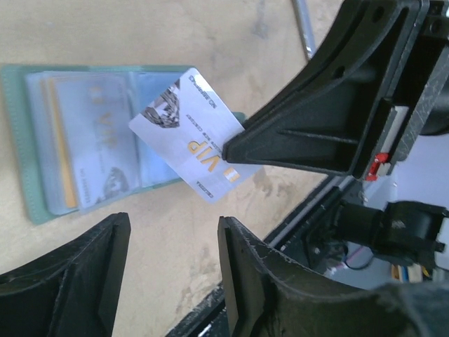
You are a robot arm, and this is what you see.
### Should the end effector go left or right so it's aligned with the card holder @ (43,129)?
left

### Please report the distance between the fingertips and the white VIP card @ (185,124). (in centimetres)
6.6

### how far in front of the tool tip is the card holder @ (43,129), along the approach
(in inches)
2.8

